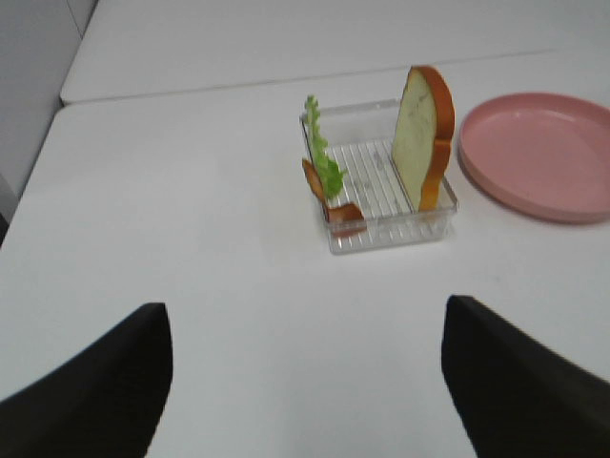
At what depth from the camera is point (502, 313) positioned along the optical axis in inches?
16.93

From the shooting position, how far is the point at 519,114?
619 millimetres

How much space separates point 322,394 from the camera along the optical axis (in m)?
0.384

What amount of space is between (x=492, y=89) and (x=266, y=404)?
0.538 m

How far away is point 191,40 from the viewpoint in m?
0.826

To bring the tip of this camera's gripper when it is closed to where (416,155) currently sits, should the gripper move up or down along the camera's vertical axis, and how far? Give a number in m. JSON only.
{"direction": "up", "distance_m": 0.087}

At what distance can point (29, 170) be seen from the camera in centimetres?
60.6

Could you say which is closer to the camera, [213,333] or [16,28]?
[213,333]

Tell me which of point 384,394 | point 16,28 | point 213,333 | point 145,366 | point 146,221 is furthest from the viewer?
point 16,28

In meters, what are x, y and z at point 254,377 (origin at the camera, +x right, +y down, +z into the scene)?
(-0.041, 0.142, 0.396)

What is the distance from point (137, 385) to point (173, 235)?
1.401 feet

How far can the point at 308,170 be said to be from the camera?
0.450 m

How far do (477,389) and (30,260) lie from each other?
0.509m

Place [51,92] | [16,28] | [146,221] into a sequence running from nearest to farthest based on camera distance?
[146,221] → [16,28] → [51,92]

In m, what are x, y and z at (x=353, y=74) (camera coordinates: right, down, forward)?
(0.077, -0.205, 0.726)

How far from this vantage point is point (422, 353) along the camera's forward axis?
405mm

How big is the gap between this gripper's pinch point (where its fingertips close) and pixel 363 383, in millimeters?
295

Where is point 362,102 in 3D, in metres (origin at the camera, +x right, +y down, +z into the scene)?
(0.085, -0.151, 0.674)

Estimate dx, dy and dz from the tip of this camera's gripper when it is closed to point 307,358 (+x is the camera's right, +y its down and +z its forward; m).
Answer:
(0.004, 0.097, 0.285)

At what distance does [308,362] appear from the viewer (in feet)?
1.325

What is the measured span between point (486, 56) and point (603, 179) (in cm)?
29.7

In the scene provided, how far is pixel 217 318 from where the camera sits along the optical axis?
43.7cm

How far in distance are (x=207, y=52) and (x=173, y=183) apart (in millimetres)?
321

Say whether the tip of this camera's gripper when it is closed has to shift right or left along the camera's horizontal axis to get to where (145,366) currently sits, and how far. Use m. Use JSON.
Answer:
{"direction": "left", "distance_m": 0.034}

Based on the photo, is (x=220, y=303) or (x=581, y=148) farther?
(x=581, y=148)

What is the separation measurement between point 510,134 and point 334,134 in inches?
8.77

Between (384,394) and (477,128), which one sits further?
(477,128)
